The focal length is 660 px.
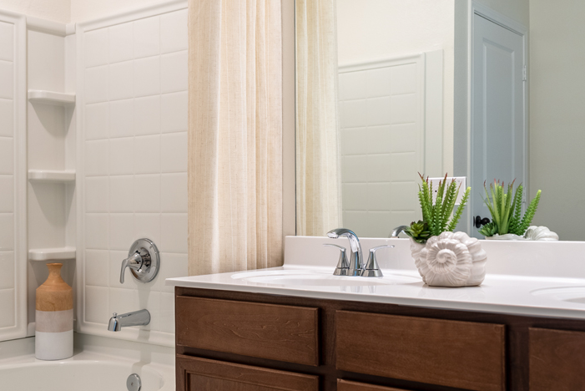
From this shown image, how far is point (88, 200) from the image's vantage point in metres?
2.72

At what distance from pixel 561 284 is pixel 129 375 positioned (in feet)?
4.96

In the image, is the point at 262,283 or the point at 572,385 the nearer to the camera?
the point at 572,385

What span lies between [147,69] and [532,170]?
149 centimetres

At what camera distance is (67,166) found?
2794mm

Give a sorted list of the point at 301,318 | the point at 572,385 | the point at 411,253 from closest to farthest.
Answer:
the point at 572,385 → the point at 301,318 → the point at 411,253

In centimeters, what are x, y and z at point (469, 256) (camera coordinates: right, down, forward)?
(43, 15, 159)

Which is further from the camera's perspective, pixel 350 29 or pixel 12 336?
pixel 12 336

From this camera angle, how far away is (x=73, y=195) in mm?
2778

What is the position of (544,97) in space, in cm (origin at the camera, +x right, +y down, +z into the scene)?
(70, -27, 185)

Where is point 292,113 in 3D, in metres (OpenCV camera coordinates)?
(0.00, -0.29, 2.33)

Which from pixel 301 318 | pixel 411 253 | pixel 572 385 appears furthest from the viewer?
pixel 411 253

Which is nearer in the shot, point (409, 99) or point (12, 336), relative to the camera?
point (409, 99)

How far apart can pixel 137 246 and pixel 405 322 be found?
1.43 meters

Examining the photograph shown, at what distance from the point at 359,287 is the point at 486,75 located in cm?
76

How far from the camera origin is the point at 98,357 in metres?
2.59

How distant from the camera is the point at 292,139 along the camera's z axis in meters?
2.33

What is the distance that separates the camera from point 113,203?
8.65ft

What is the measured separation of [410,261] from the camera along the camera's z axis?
2024 millimetres

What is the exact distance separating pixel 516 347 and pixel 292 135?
1260mm

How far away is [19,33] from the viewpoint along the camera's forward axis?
2.66 meters

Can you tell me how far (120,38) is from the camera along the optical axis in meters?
2.66

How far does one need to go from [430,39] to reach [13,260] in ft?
5.92
